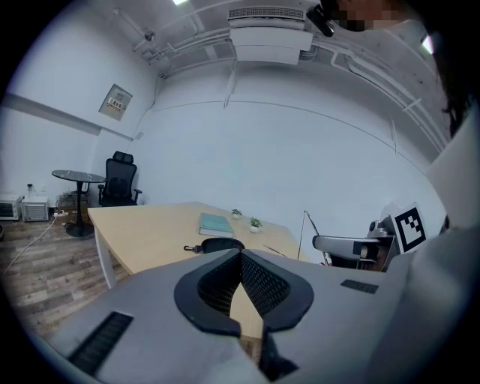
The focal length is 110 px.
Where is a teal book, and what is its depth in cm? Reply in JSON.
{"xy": [212, 224], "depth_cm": 56.8}
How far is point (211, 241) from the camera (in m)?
0.391
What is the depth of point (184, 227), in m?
0.514
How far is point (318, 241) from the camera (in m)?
0.153
